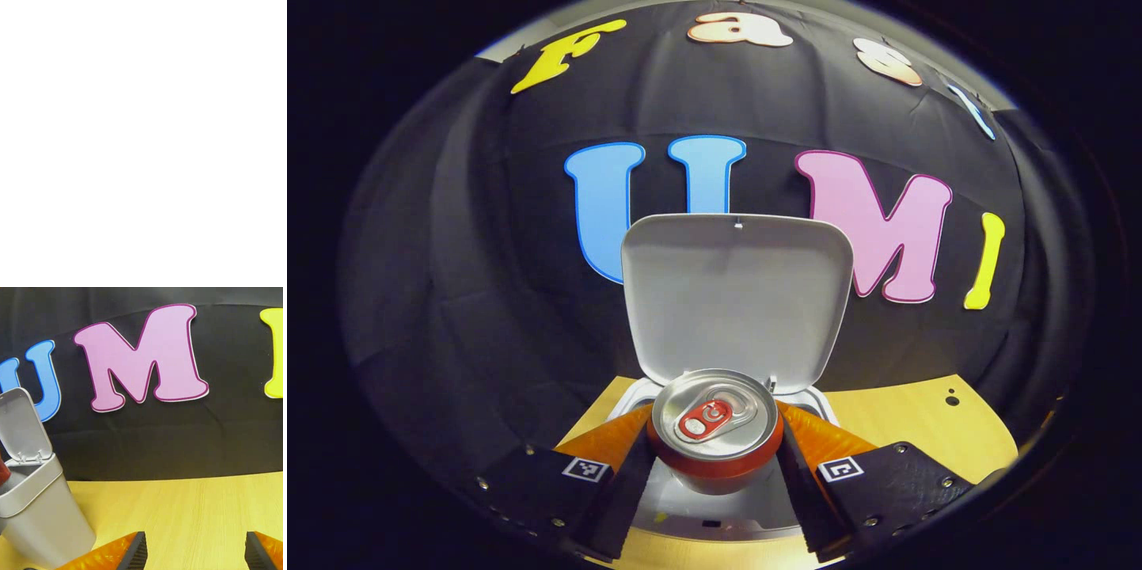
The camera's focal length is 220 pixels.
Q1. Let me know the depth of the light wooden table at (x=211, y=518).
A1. 50 cm.

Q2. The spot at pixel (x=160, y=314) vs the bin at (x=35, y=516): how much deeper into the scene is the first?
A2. 15 cm.

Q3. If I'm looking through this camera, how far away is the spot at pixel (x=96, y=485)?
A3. 83 cm.

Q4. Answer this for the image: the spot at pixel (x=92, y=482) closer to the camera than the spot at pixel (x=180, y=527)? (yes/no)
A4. No.

